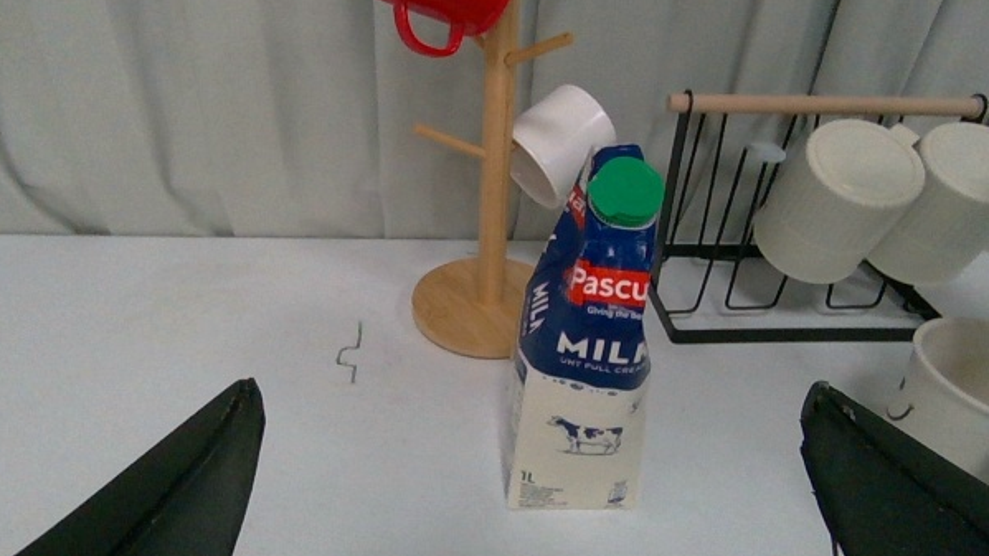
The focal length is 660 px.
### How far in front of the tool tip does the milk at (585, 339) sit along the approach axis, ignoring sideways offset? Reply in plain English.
Around 160 mm to go.

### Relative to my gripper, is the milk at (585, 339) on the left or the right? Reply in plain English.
Hmm, right.

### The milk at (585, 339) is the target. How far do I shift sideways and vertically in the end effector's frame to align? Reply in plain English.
Go 48 mm to the right and 115 mm down.

